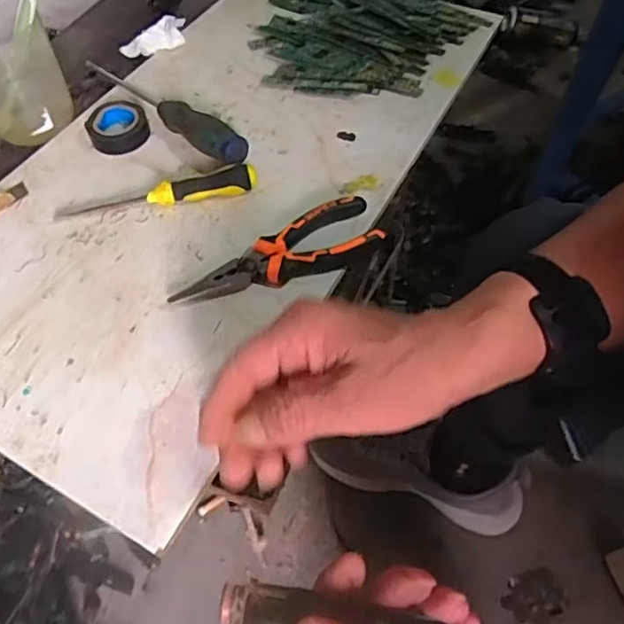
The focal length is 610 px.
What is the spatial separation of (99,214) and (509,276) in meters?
0.31

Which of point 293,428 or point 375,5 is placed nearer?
point 293,428

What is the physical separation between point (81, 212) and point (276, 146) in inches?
6.67

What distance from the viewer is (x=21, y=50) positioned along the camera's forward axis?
18.15 inches

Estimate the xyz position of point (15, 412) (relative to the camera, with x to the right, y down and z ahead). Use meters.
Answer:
(-0.182, 0.061, 0.376)

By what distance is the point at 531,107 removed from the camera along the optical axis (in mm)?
1072

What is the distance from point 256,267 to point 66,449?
0.538ft

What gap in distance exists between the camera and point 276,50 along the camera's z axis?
1.902 feet

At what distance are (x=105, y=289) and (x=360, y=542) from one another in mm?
499

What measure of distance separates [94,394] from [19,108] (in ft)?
0.94

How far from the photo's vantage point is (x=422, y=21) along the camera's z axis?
57.3cm

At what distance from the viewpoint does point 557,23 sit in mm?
1102

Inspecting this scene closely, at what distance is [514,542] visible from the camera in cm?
76.0

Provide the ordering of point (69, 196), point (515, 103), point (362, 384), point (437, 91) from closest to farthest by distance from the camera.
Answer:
1. point (362, 384)
2. point (69, 196)
3. point (437, 91)
4. point (515, 103)

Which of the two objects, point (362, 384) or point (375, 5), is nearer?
point (362, 384)

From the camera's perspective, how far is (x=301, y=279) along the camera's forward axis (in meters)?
0.43

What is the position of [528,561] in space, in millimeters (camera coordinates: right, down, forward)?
(250, 285, 746)

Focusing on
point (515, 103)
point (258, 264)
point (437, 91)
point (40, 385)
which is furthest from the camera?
point (515, 103)

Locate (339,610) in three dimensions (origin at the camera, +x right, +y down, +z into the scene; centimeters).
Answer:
(1.2, 13.5, 29.4)

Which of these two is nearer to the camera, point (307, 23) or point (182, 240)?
point (182, 240)

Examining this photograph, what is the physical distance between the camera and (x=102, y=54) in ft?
1.97

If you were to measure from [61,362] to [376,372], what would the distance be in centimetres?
22.6

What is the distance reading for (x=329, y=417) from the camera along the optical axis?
11.02 inches
